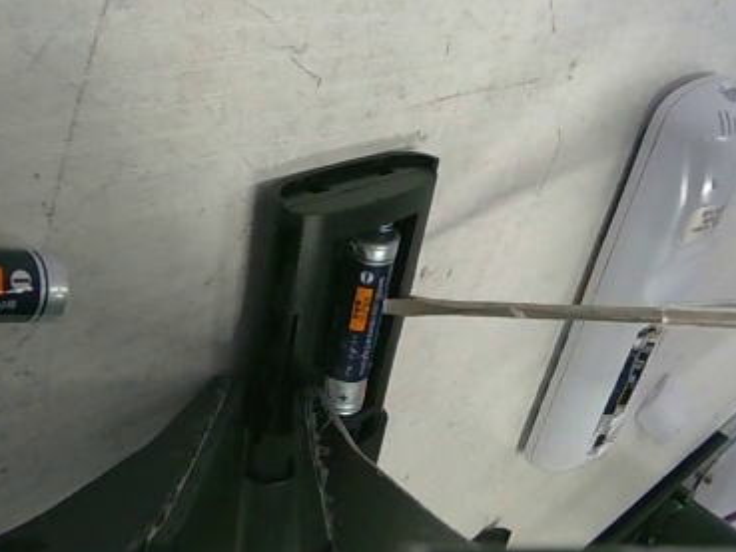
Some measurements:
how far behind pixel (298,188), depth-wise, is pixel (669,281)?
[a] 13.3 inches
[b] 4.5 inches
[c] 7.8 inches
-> b
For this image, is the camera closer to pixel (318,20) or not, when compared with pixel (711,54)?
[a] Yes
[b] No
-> a
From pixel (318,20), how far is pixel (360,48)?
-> 0.5 inches
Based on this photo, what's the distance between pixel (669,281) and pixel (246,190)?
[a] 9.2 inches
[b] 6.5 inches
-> b
